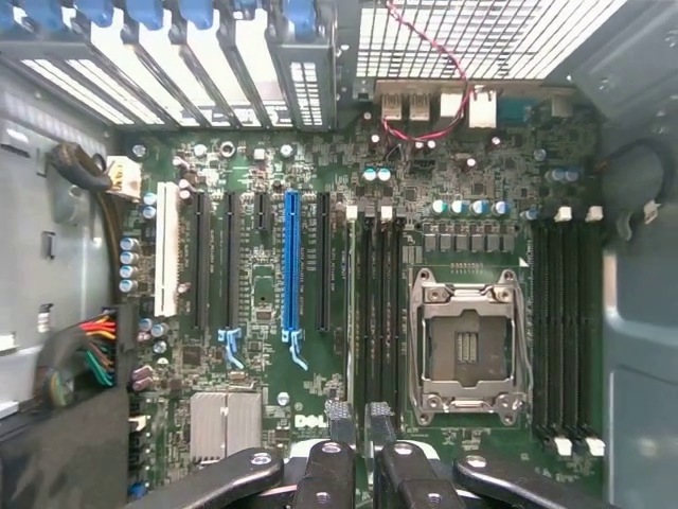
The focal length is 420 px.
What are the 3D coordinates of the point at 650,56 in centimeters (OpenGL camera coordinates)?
(14.2, 9.2, -18.7)

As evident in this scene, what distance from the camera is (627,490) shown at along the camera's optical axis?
0.838 ft

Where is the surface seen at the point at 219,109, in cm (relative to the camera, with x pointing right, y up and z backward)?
(-7.1, 9.0, -25.0)

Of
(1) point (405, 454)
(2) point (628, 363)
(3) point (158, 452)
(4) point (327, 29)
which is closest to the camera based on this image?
(1) point (405, 454)

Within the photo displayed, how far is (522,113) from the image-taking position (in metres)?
0.28

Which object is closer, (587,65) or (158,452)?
(587,65)

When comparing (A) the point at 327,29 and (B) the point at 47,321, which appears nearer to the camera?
(A) the point at 327,29

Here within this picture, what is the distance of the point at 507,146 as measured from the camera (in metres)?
0.28

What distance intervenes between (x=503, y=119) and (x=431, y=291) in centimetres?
12.6

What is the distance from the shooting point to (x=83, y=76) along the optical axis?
0.20 metres

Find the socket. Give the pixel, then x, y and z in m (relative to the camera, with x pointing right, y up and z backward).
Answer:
[466,345], at (0.085, -0.057, -0.276)

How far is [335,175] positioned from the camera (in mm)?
282

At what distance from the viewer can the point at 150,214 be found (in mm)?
274

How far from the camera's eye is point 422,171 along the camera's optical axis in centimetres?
28.2

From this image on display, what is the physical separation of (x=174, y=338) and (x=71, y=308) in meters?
0.06

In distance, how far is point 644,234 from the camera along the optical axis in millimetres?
246

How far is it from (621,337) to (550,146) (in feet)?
0.44

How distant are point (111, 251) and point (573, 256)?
30.9 cm
